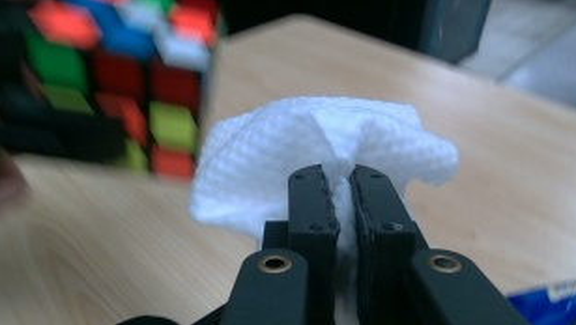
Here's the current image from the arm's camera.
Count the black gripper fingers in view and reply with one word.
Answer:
Two
how far away is the crumpled white paper tissue near (x=318, y=150) from the camera in this shot
Report lengths in inches. Answer in a sentence.
Answer:
Along the camera's viewing axis, the crumpled white paper tissue near (x=318, y=150) is 4.3 inches out.
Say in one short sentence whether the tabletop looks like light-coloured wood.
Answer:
Yes, the tabletop looks like light wood.
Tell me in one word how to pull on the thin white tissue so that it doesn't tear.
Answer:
Gently
